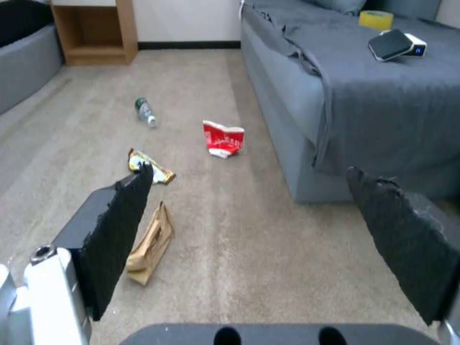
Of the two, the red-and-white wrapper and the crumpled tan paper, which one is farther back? The red-and-white wrapper.
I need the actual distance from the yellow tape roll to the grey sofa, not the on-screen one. 22 in.
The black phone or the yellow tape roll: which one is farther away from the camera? The yellow tape roll.
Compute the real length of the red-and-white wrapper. 6 in.
